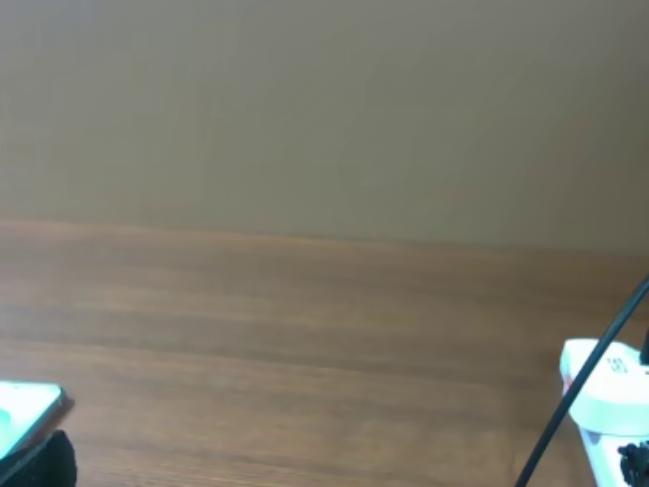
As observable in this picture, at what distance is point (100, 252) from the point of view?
2.003 ft

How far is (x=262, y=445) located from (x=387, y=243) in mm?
321

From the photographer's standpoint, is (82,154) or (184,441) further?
(82,154)

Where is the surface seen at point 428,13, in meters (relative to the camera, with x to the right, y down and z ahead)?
(0.099, -0.215, 0.541)

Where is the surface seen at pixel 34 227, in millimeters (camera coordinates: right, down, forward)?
(-327, -18, 670)

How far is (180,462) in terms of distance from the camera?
342mm

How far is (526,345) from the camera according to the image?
17.76 inches

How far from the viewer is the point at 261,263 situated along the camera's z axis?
0.588 metres

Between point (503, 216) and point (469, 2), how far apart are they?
0.218m

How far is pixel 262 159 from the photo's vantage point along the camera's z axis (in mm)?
625

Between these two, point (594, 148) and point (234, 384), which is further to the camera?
point (594, 148)

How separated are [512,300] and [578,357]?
137 mm

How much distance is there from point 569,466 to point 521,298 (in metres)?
0.204

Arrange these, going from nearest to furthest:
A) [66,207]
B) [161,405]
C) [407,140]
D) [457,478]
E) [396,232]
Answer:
[457,478] → [161,405] → [407,140] → [396,232] → [66,207]

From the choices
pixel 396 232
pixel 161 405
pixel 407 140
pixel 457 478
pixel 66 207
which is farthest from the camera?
pixel 66 207

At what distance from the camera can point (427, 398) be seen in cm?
39.2

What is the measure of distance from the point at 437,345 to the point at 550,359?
0.086m

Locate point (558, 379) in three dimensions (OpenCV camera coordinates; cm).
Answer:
(17.1, 9.9, 41.0)

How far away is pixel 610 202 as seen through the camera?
0.590 meters

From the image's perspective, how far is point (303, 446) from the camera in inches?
13.88

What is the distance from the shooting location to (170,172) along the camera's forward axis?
2.121 feet

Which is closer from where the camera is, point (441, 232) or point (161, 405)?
point (161, 405)

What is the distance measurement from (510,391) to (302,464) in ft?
0.517
